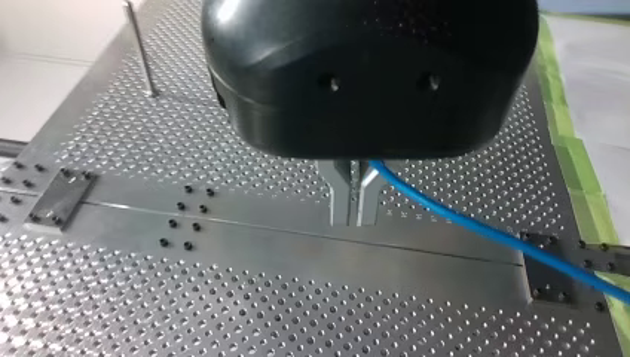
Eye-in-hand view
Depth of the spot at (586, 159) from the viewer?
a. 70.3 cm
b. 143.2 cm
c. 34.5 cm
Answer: a
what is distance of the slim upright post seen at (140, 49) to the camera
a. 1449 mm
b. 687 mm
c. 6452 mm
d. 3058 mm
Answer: b
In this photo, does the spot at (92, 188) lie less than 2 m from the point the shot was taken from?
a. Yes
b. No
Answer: a
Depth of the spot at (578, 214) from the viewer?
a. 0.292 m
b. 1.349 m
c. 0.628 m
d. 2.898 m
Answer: c
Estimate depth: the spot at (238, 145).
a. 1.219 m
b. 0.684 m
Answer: b
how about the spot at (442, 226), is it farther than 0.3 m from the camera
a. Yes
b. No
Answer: a
